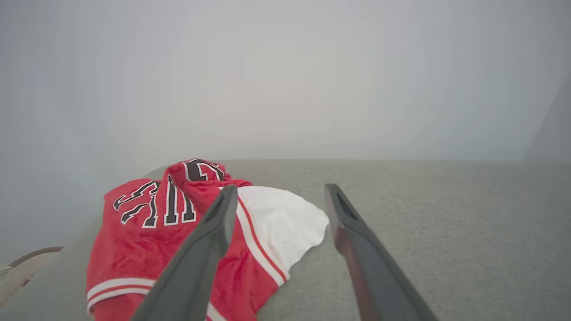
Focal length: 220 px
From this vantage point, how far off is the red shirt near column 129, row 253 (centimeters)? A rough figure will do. 21 centimeters.
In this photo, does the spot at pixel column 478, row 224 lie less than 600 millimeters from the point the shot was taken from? Yes.
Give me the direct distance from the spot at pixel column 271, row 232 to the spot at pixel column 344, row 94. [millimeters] 415 millimeters.
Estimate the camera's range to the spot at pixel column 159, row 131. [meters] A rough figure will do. 0.63 meters.
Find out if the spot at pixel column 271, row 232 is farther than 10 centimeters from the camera Yes.
